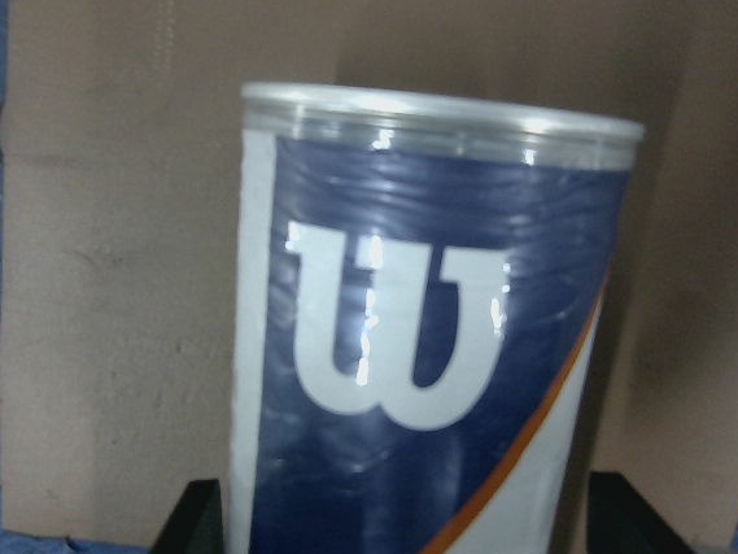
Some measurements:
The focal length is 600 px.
Along the camera's viewing axis, the spot at pixel (640, 354) is 18 cm out.
Given the spot at pixel (0, 284) and the spot at pixel (573, 302), the farther one from the lens is the spot at pixel (0, 284).
The z-distance from the camera to the spot at pixel (188, 284) is 17 cm.
The camera is separated from the spot at pixel (497, 354) by 12 cm.
